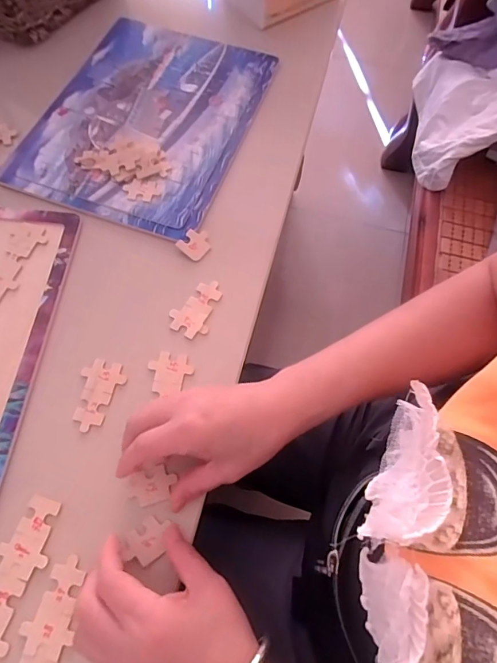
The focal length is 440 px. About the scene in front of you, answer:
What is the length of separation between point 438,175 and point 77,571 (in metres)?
0.701

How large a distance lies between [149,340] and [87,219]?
0.148 meters

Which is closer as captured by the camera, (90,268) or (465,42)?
(90,268)

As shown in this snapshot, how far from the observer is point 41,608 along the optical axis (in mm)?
308

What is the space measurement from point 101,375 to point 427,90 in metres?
0.769

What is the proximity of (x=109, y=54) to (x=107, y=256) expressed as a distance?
0.922ft

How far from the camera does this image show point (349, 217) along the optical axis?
113.1cm

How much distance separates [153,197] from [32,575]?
343mm

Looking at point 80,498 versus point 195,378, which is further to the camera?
point 195,378

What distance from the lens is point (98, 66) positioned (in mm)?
521

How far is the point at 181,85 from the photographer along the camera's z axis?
0.515 metres

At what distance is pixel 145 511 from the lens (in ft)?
1.097

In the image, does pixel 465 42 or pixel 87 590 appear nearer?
pixel 87 590

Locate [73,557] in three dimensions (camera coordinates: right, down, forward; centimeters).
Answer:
(-12.8, 16.6, 32.2)

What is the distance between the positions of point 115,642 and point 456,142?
2.463 feet

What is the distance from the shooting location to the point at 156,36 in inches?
21.48

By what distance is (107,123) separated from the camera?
0.487 meters

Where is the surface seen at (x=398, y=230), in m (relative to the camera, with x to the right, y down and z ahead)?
(0.380, -0.255, 1.111)

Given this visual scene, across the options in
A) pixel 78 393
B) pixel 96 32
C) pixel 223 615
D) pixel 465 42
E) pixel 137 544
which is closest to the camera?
pixel 223 615

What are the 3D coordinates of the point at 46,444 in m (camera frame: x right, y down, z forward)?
(-0.162, 0.090, 0.351)

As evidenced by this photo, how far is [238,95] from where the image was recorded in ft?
1.682

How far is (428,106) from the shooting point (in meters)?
0.788

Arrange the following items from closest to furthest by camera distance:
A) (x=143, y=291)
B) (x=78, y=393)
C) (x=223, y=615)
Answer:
(x=223, y=615), (x=78, y=393), (x=143, y=291)
